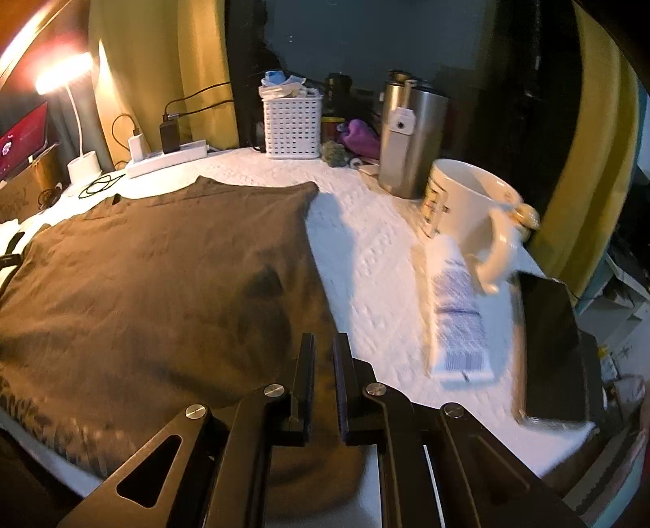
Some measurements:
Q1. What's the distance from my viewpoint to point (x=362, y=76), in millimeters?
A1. The depth of point (x=362, y=76) is 400mm.

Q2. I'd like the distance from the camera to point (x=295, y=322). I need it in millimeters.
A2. Measured from the camera, point (x=295, y=322) is 162mm away.

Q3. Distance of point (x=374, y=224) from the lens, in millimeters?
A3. The camera's distance to point (x=374, y=224) comes out to 262mm.

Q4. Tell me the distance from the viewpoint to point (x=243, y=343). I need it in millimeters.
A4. The distance between the lens and point (x=243, y=343) is 145mm.

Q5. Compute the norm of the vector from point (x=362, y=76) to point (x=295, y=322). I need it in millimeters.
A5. Straight-line distance, point (x=362, y=76) to point (x=295, y=322): 529mm.

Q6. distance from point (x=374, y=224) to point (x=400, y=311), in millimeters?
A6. The actual distance between point (x=374, y=224) and point (x=400, y=311) is close to 116mm.

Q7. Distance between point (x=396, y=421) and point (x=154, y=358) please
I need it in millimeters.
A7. The Euclidean distance from point (x=396, y=421) to point (x=154, y=358) measures 149mm.

